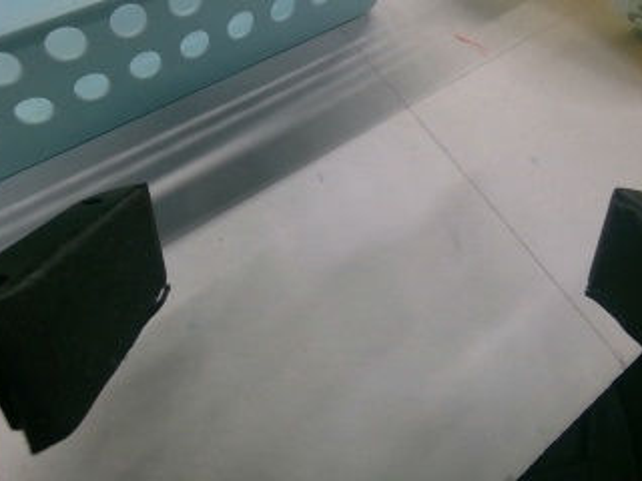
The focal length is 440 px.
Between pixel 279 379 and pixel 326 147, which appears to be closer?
pixel 279 379

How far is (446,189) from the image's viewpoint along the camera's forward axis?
0.14 meters

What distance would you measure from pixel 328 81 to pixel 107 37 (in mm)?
71

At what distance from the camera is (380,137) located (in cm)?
14.6

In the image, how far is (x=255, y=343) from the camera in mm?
119

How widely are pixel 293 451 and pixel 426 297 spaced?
0.06 m

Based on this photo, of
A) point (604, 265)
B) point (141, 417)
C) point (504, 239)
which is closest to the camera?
point (604, 265)

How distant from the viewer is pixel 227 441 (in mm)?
111

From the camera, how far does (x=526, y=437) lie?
11.6 cm

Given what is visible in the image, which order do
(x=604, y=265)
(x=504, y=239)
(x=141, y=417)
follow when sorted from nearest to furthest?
1. (x=604, y=265)
2. (x=141, y=417)
3. (x=504, y=239)

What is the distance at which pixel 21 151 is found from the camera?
0.12m

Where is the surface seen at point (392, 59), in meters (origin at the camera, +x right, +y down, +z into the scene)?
(0.026, -0.067, 0.158)

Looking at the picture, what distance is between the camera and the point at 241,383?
115mm

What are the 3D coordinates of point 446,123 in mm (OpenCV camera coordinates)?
(44, -41, 150)

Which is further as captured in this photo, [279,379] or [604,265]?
[279,379]

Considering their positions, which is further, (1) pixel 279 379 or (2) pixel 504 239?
(2) pixel 504 239

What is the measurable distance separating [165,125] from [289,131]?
0.04 m

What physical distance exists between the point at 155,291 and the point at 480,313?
9.1 centimetres

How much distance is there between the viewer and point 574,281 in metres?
0.13

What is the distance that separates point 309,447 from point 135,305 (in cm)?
6.1

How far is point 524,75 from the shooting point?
0.529ft

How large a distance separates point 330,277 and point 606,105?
0.13 m

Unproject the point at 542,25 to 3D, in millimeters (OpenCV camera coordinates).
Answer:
(91, -88, 171)
